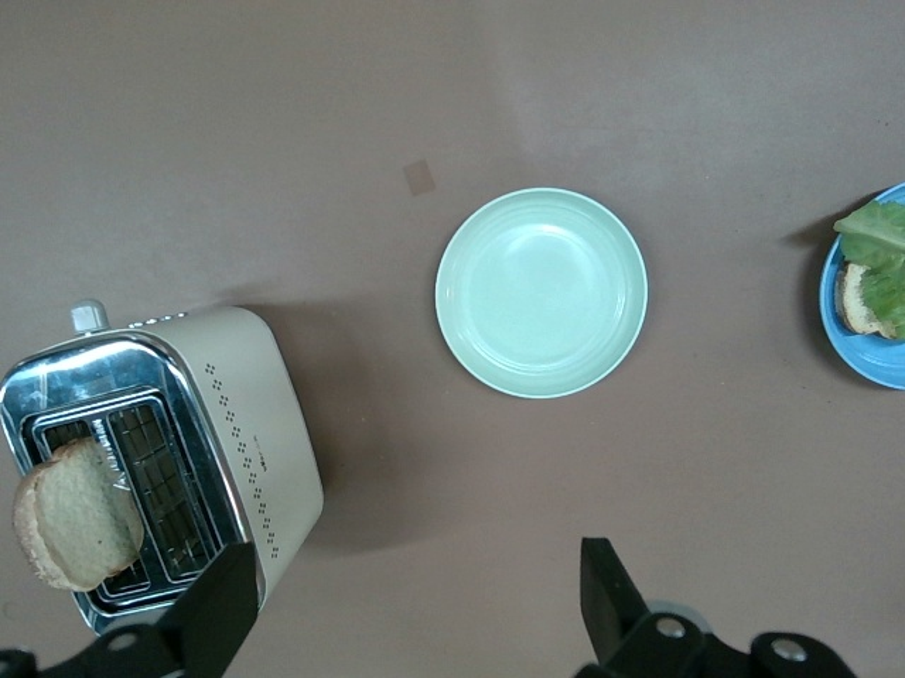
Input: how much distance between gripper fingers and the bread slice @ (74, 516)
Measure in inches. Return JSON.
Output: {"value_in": 14}
